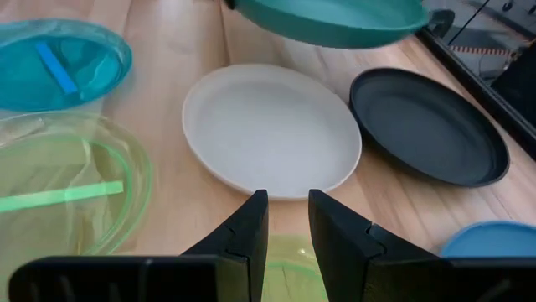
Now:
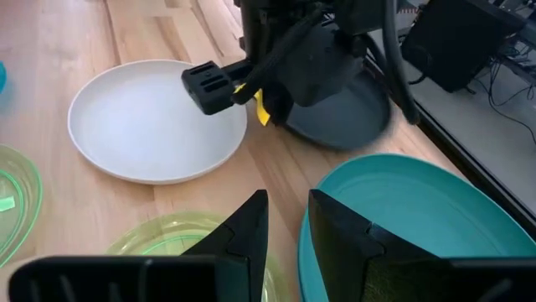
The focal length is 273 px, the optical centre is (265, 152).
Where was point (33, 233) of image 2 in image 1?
[136, 223]
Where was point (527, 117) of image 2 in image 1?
out of view
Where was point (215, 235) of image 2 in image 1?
on the gripper
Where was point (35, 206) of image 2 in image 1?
[141, 194]
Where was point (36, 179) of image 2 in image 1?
[144, 165]
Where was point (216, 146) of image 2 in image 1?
[322, 165]
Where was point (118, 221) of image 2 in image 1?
hidden
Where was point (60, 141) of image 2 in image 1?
[169, 130]
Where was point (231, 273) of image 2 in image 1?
on the gripper
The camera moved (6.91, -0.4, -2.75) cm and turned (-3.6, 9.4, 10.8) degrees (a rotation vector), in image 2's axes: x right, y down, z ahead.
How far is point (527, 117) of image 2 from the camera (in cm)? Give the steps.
In image 1: out of view, so can't triangulate
Depth by eye ≈ 213.3 cm
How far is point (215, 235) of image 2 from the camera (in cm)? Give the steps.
In image 1: it moves with the camera, so can't triangulate
Depth by eye ≈ 6.8 cm
